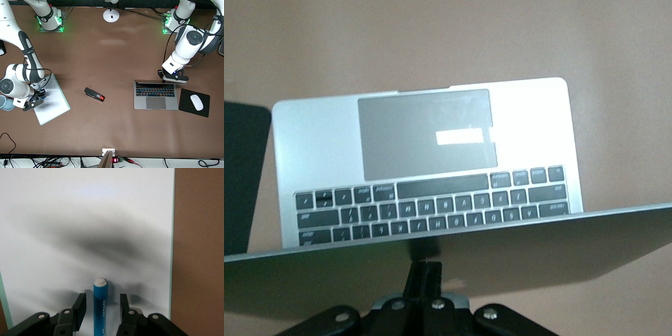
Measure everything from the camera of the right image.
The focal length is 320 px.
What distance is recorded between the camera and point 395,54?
33.1 cm

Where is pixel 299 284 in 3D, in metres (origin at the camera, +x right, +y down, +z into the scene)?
(-0.090, 0.071, 0.192)

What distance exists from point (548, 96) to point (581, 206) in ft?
0.40

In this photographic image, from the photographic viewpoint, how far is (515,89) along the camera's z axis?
334mm

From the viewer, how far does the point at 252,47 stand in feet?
1.05

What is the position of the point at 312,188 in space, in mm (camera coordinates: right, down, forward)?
(-134, 20, 310)

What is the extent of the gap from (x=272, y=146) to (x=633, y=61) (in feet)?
1.31

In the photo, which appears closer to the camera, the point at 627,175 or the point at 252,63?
the point at 252,63

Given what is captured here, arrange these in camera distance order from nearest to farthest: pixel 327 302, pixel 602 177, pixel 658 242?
pixel 658 242
pixel 327 302
pixel 602 177

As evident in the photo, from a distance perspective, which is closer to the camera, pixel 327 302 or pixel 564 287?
pixel 327 302

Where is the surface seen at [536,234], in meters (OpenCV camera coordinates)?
(0.045, 0.034, 0.162)

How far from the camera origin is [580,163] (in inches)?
13.32

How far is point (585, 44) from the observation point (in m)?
0.35

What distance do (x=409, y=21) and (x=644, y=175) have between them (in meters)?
0.30

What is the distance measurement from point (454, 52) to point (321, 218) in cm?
21.9

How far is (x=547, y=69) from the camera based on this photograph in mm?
342

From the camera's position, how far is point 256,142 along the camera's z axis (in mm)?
314

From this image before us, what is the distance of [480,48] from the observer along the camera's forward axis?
1.110ft

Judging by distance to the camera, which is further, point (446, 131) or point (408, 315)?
point (446, 131)

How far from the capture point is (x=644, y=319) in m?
0.33

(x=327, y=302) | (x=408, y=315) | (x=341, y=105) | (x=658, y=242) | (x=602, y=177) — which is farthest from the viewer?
(x=602, y=177)

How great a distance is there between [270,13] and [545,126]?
0.31m

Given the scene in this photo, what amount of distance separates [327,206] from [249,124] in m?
0.12
